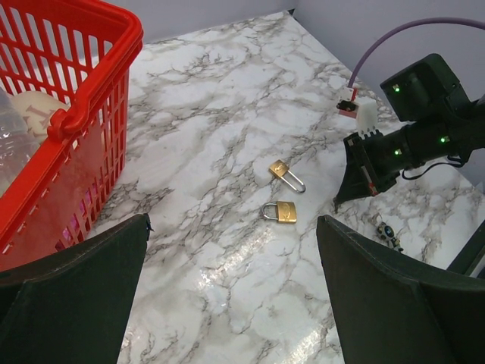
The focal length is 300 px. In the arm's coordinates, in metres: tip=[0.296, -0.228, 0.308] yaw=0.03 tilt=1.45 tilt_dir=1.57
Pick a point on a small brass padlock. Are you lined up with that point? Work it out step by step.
Small brass padlock: pixel (285, 208)
Spot straight below the gripper: (189, 317)
Gap right in the picture ≈ 0.138 m
Gap up in the picture ≈ 0.167 m
Picture right, in the arm's axes = (cos(yaw), sin(yaw)) = (cos(0.03), sin(0.03)) = (1.000, 0.030)
Picture up, in the arm's axes = (-sin(yaw), cos(yaw)) = (-0.030, 1.000)
Move = gap right × picture right + gap up × picture up = 0.138 × (1.000, 0.030) + 0.167 × (-0.030, 1.000) = (0.133, 0.171) m
New position = tip + move = (0.296, -0.228) + (0.133, 0.171) = (0.429, -0.057) m
Distance to move = √(0.133² + 0.171²) = 0.217 m
Lined up (within 0.02 m)? 0.217 ≥ 0.02, so no
